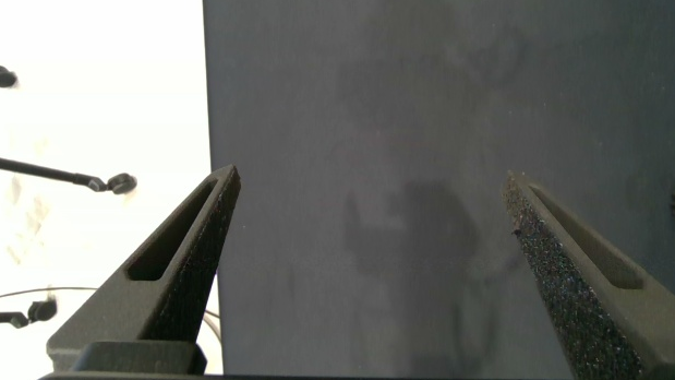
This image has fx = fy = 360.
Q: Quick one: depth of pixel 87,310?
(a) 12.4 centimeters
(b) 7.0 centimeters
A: (b)
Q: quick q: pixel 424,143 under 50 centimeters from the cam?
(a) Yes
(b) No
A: (a)
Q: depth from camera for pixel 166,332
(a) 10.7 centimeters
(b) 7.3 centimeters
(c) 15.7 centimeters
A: (b)
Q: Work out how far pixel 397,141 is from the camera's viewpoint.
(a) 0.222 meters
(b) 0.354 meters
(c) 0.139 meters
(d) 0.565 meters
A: (b)
